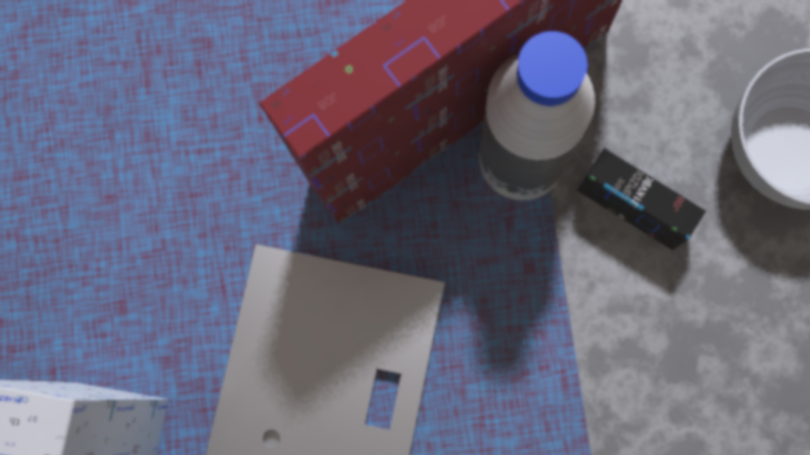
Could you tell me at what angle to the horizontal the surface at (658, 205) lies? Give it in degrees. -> 0°.
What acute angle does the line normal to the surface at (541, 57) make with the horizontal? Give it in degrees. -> 90°.
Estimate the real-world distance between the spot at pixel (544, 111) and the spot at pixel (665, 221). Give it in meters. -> 0.130 metres.
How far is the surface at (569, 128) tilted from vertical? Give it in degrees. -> 23°.
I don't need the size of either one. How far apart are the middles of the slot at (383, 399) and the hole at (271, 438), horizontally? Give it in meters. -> 0.067 metres.
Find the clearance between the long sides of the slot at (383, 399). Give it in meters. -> 0.015 metres.
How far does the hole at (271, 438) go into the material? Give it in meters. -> 0.007 metres.
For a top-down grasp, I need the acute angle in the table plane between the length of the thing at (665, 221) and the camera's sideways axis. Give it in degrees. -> 33°.
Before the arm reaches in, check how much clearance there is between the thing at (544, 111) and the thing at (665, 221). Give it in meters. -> 0.012 metres.
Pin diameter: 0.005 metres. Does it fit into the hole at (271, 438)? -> Yes.
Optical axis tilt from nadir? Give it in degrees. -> 11°.
